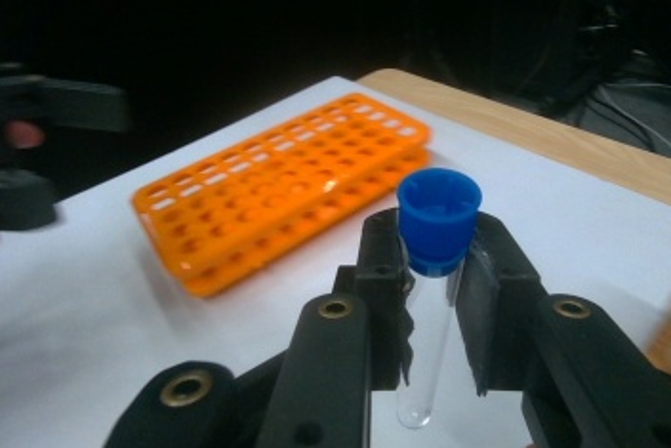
### Of the two upright gridlines in a rule-of-thirds overlay, which one, right or left, is closer to the blue-capped tube?
(A) left
(B) right
B

### Pushing it away from the image centre, which direction does the blue-capped tube go: right or left?
(A) right
(B) left
A

